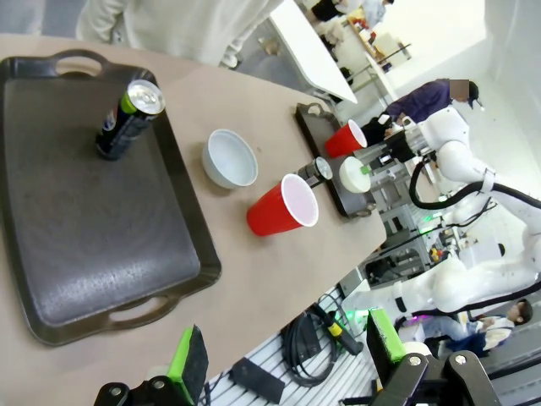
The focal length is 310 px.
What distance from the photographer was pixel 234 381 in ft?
1.803

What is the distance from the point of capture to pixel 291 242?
2.100 ft

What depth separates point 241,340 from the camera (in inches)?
17.43

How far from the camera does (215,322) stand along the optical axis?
0.424 m

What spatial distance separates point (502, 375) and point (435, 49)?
4234 millimetres

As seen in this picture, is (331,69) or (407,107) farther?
(407,107)

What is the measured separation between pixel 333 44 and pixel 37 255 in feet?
15.311

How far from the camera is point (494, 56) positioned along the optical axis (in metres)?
3.110

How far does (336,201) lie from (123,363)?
69.8 centimetres

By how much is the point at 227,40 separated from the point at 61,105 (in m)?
0.426

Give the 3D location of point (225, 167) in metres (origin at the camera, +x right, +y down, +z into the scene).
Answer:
(-0.084, -0.076, 0.568)

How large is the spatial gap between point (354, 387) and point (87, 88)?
1.035m

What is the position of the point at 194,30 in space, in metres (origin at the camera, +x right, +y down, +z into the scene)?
(-0.156, -0.366, 0.550)

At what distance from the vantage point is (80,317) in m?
0.283

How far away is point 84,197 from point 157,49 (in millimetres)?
389

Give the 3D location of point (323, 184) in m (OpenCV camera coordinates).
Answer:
(0.151, -0.065, 0.859)

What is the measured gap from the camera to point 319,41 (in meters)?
1.619

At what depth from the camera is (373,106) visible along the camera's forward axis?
3.992 m

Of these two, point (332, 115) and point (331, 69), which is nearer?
point (332, 115)

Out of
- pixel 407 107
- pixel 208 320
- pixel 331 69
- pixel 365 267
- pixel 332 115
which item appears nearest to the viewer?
pixel 208 320

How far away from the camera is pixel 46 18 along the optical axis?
111.6 centimetres

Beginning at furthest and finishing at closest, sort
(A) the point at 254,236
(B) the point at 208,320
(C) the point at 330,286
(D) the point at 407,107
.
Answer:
(D) the point at 407,107, (C) the point at 330,286, (A) the point at 254,236, (B) the point at 208,320

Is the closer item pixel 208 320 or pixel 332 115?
pixel 208 320
